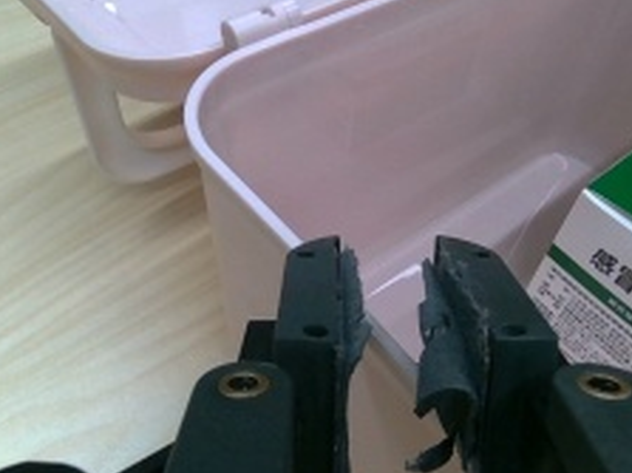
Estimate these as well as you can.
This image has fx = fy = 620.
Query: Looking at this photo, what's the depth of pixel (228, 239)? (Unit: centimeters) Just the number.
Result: 14.3
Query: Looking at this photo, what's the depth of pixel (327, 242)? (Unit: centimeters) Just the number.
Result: 10.5
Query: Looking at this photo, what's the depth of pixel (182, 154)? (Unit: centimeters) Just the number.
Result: 27.2
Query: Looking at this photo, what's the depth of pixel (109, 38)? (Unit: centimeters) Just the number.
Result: 16.8
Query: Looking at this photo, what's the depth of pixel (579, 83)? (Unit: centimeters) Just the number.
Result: 27.2
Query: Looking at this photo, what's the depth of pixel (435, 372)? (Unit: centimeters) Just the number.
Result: 8.3
